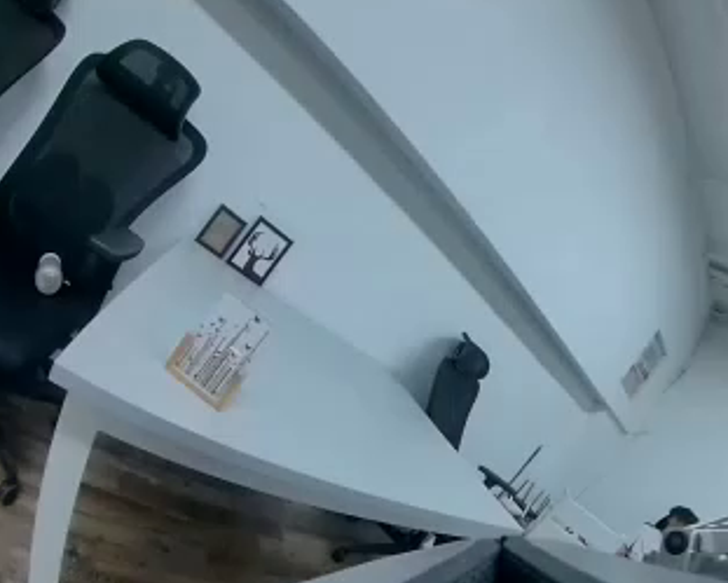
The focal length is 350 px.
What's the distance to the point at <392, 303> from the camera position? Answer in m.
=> 1.510 m.
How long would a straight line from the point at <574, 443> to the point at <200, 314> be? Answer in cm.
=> 266.9 cm.
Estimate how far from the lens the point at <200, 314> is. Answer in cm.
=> 75.0 cm.
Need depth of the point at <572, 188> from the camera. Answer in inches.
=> 57.6 in.
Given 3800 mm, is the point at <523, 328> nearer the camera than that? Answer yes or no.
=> Yes.
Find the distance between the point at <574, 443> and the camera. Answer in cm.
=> 222.0 cm.
